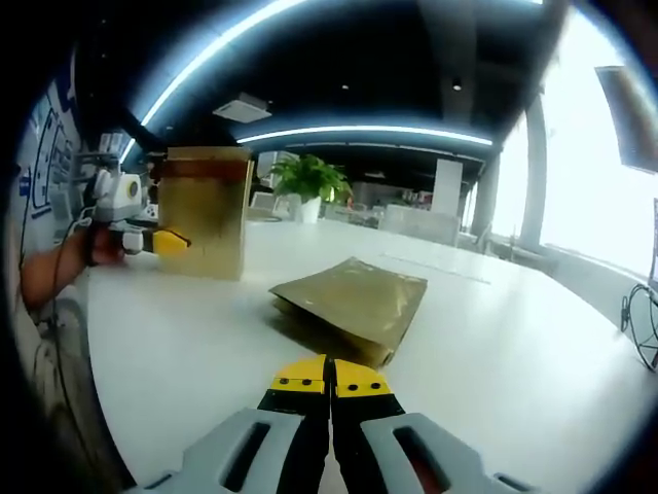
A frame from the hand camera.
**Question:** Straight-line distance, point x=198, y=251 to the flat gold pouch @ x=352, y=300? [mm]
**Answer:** Looks like 198mm.

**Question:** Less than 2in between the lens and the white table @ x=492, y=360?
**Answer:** no

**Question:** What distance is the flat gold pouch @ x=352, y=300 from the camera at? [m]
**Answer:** It's about 0.206m away.

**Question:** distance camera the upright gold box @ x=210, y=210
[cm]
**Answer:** It's about 22.8cm away.

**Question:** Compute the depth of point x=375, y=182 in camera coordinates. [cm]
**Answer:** Point x=375, y=182 sits about 552.7cm away.

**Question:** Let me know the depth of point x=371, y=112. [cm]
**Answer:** Approximately 327.9cm.

